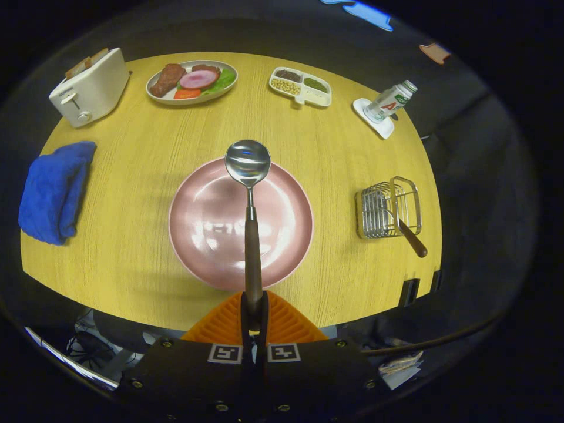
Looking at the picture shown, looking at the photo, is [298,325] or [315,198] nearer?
[298,325]

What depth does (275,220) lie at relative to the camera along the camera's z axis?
29.2cm

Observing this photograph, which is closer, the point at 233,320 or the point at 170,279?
the point at 233,320

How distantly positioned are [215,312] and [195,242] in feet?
0.561

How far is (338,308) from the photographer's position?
301 mm

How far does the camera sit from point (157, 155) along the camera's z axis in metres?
0.262

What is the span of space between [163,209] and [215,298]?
17.2 centimetres

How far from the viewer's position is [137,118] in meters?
0.260

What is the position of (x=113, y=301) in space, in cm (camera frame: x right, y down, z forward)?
(-26.1, 16.4, 18.3)

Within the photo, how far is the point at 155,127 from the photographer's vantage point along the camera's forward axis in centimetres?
27.0

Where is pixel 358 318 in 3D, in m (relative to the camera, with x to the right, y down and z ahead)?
(0.162, 0.241, 0.311)

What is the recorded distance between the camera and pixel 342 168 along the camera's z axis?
373 millimetres

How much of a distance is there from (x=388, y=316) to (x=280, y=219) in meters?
1.262

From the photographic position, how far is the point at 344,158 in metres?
0.383

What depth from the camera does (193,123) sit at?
0.295 m

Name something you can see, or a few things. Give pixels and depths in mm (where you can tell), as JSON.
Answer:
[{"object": "fork", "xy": [409, 232], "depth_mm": 231}, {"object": "bottle", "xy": [390, 101], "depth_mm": 360}, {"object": "spoon", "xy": [248, 161]}]

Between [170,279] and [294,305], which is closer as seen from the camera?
[170,279]

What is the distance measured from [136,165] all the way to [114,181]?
0.051 meters
